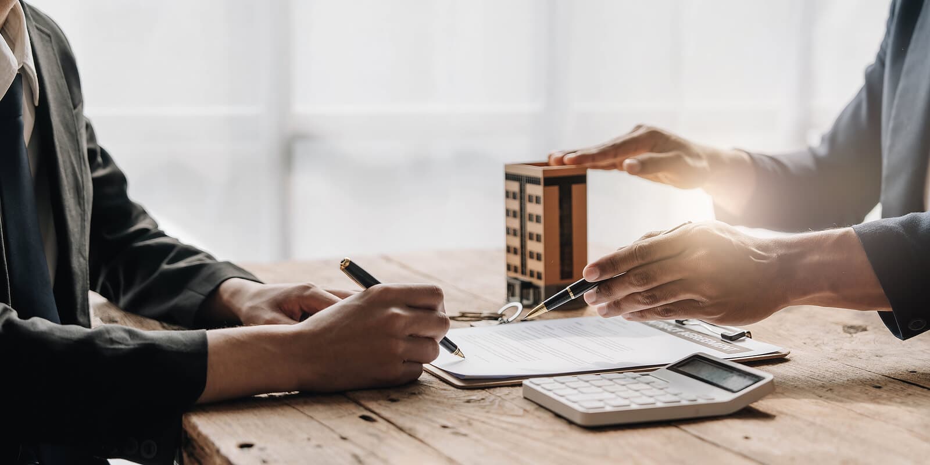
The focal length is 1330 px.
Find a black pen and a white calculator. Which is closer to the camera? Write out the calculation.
Black pen: pixel (574, 290), depth ~ 100.3 cm
White calculator: pixel (653, 392), depth ~ 87.0 cm
Comparison: 87.0 < 100.3
Answer: white calculator
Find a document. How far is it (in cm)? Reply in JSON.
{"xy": [580, 347], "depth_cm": 101.2}
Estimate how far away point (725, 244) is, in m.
0.992
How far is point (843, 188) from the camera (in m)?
1.470
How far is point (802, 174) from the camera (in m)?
1.464
